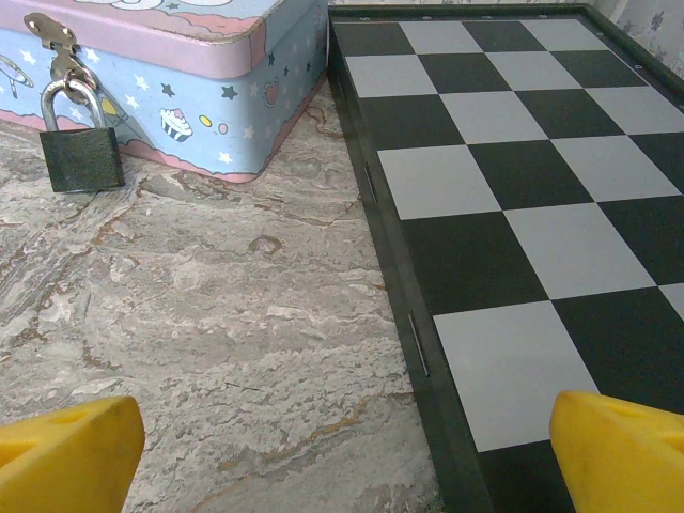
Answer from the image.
Point x=581, y=293 vs the small dark padlock at x=80, y=155, which is nearer the lens?

That's point x=581, y=293.

Depth ordering question: point x=546, y=478 in front of the pastel blue-pink tin at x=183, y=75 relative to the camera? Answer yes or no.

Yes

camera to the black-and-white chessboard at x=513, y=160 distance pls

I'd estimate 17.6 cm.

